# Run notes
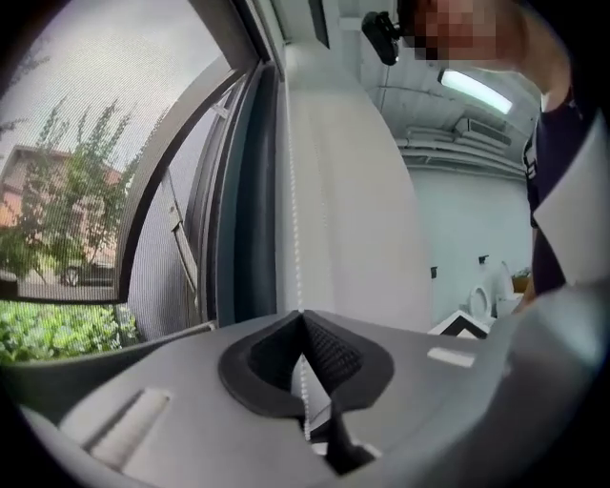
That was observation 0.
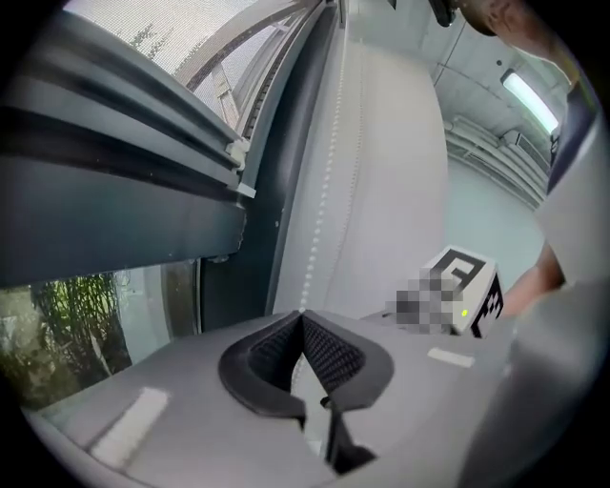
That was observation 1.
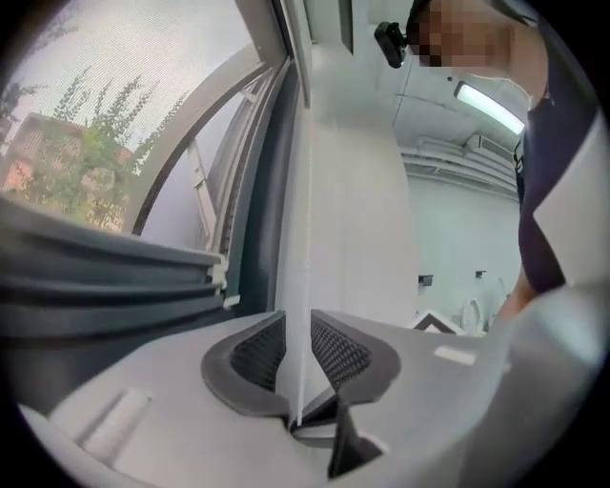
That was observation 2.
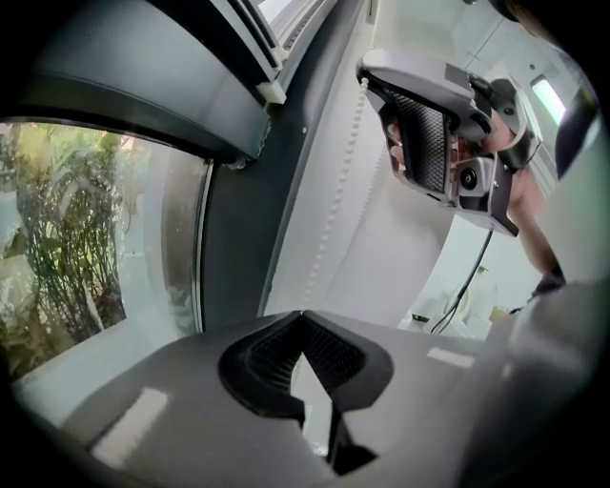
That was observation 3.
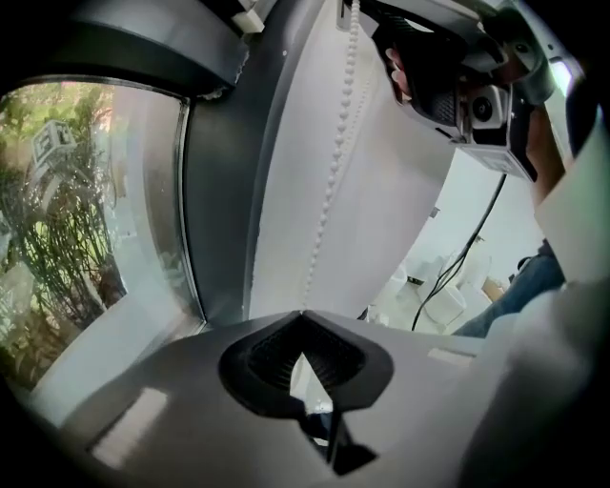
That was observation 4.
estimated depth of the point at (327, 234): 21cm.
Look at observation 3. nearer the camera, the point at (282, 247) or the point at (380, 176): The point at (380, 176).
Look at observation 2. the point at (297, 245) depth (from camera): 24cm.
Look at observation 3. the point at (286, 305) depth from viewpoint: 24cm.
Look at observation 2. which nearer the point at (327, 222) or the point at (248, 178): The point at (248, 178).
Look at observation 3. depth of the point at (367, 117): 16cm.
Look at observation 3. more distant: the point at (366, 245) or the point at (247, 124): The point at (366, 245).
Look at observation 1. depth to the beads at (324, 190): 20cm.
